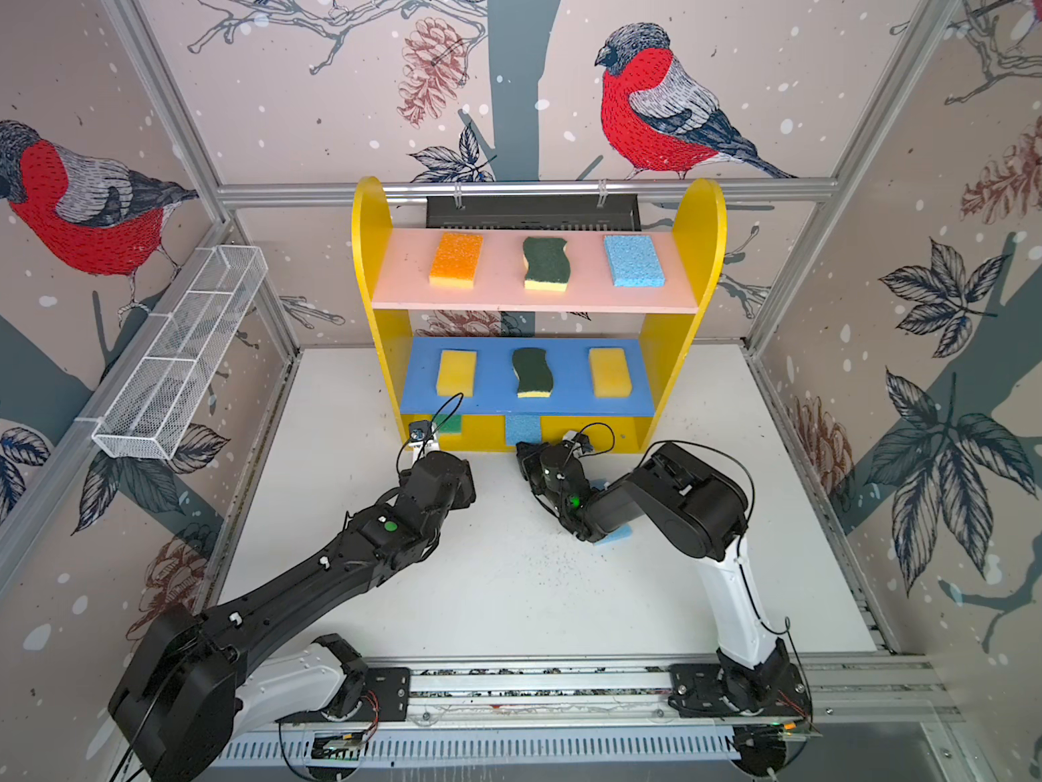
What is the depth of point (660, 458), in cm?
64.8
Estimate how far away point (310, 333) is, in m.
1.247
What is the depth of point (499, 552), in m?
0.895
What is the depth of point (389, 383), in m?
0.872
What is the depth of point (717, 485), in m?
0.597
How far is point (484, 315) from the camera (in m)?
1.218
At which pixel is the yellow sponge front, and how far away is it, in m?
(612, 375), 0.962 m
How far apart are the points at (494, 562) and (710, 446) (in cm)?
46.6
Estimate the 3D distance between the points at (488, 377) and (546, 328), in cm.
35.0
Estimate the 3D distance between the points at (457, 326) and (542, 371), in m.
0.351
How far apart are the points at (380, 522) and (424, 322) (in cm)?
71.7
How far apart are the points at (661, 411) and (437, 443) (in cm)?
44.1
